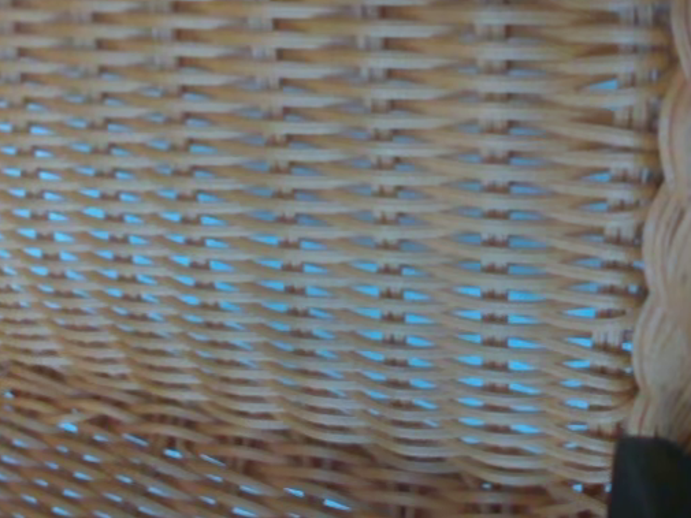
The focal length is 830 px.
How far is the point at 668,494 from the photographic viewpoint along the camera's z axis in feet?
0.342

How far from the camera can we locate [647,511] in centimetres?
10.2

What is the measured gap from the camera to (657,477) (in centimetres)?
10.9

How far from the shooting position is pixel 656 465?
0.113 meters
